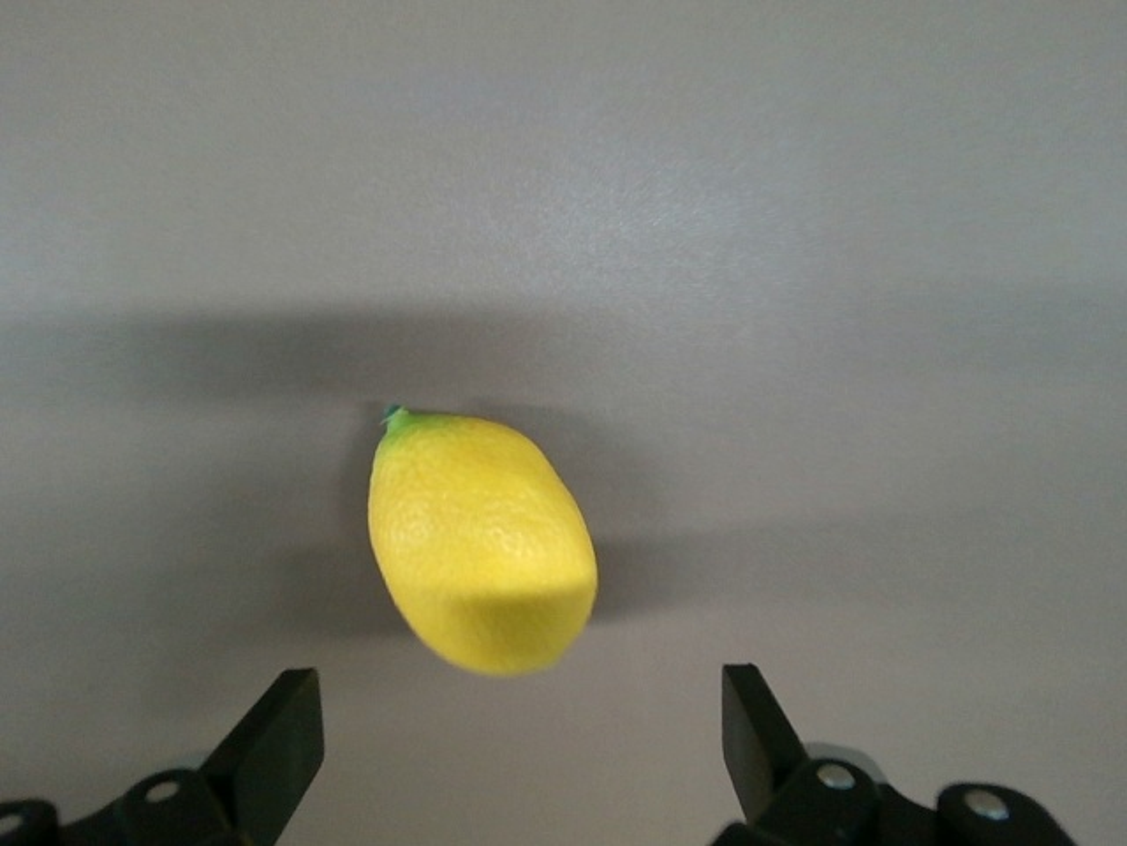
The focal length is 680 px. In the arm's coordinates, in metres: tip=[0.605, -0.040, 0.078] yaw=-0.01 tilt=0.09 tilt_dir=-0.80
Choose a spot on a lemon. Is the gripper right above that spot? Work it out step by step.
Lemon: at (483, 547)
Spot straight below the gripper: (522, 624)
Gap right in the picture ≈ -0.010 m
Gap up in the picture ≈ 0.022 m
Picture right, in the arm's axes = (cos(yaw), sin(yaw)) = (cos(-0.01), sin(-0.01)) = (1.000, -0.010)
Picture up, in the arm's axes = (-sin(yaw), cos(yaw)) = (0.010, 1.000)
Move = gap right × picture right + gap up × picture up = -0.010 × (1.000, -0.010) + 0.022 × (0.010, 1.000) = (-0.010, 0.022) m
New position = tip + move = (0.605, -0.040) + (-0.010, 0.022) = (0.595, -0.018) m
Length of the move = √((-0.010)² + 0.022²) = 0.024 m
Lined up (within 0.02 m)? 0.024 ≥ 0.02, so no
